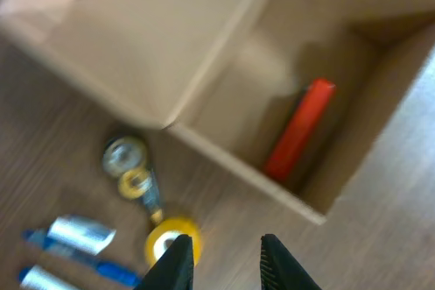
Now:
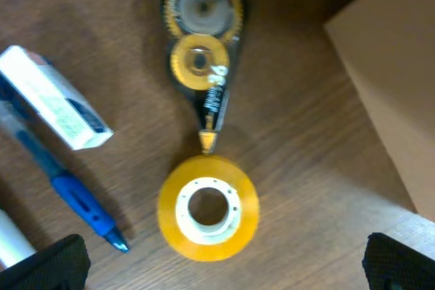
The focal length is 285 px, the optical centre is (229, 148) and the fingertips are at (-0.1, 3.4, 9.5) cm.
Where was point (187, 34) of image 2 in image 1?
[123, 173]
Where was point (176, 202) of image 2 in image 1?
[154, 253]
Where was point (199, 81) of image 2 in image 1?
[139, 191]
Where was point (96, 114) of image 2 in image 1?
[102, 228]
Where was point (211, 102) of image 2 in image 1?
[148, 199]
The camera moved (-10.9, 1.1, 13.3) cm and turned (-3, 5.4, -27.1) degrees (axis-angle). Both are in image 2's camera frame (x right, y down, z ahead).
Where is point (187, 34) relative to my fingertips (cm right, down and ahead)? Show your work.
In image 1: (123, 173)
Lens distortion: small
Corrected for the turn = (123, 173) rotated by (3, -5.4, 27.1) degrees = (96, 100)
Parallax in x = 96 − 187 = -91 px
Pixels from centre = 96 − 229 = -133 px
Depth = (focal length × move right − pixels from centre × move ahead) ÷ parallax = (285 × (-10.9) − (-133) × 13.3) ÷ (-91) = (-3106.5 − (-1768.9)) ÷ (-91) = -1337.6 ÷ (-91) = 14.7 cm
Right of the camera = (x − centre x) × depth ÷ focal length = (187 − 229) × 14.7 ÷ 285 = -2.2 cm
Down from the camera = (y − centre y) × depth ÷ focal length = (34 − 148) × 14.7 ÷ 285 = -5.9 cm
Offset = (right, down, depth) − fingertips = (-2.2, -5.9, 14.7) − (-0.1, 3.4, 9.5) = (-2.1, -9.3, 5.2) cm
Would closing now pinch that exact spot? no
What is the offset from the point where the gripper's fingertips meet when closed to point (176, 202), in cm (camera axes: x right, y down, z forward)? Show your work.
In image 1: (154, 253)
Lens distortion: small
Corrected for the turn = (154, 253) rotated by (3, -5.4, 27.1) degrees = (89, 188)
Parallax in x = 89 − 176 = -87 px
Pixels from centre = 89 − 229 = -140 px
Depth = (focal length × move right − pixels from centre × move ahead) ÷ parallax = (285 × (-10.9) − (-140) × 13.3) ÷ (-87) = (-3106.5 − (-1862)) ÷ (-87) = -1244.5 ÷ (-87) = 14.3 cm
Right of the camera = (x − centre x) × depth ÷ focal length = (176 − 229) × 14.3 ÷ 285 = -2.7 cm
Down from the camera = (y − centre y) × depth ÷ focal length = (202 − 148) × 14.3 ÷ 285 = 2.7 cm
Offset = (right, down, depth) − fingertips = (-2.7, 2.7, 14.3) − (-0.1, 3.4, 9.5) = (-2.6, -0.7, 4.8) cm
Would closing now pinch that exact spot? no
